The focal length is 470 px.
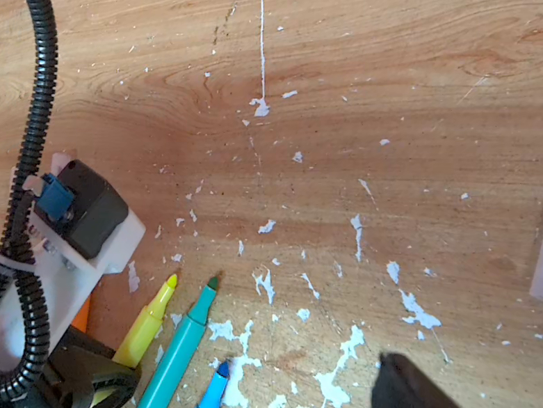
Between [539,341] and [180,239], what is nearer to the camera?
[539,341]

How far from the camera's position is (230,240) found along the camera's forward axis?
0.999ft

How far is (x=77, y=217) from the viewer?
209 mm

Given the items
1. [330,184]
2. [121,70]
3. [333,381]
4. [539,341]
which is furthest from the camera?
[121,70]

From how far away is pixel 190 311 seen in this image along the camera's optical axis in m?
0.300

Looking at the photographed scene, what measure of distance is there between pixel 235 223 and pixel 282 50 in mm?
118

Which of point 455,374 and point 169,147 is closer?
point 455,374

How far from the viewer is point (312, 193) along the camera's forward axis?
0.958 ft

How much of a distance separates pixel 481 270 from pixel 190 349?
6.20 inches

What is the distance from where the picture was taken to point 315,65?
315 mm

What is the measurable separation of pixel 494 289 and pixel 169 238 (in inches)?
7.25

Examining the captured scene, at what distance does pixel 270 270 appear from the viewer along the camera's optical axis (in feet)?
0.951

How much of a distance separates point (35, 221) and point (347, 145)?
18.1 cm

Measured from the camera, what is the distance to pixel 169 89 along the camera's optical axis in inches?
14.16

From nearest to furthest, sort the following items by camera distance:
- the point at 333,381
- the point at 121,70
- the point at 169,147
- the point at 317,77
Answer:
the point at 333,381 → the point at 317,77 → the point at 169,147 → the point at 121,70

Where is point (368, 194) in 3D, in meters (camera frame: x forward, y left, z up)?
(0.280, -0.051, 0.007)

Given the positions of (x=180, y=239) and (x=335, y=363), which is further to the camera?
(x=180, y=239)

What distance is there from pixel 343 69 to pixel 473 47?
7.1 centimetres

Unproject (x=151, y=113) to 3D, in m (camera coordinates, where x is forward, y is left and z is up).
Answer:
(0.360, 0.097, 0.067)

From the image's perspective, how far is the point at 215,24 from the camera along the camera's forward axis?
36.0 centimetres

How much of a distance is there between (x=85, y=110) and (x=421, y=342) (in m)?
0.305

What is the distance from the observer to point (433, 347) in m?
0.251

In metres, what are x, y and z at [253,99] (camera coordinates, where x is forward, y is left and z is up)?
(0.326, 0.014, 0.069)
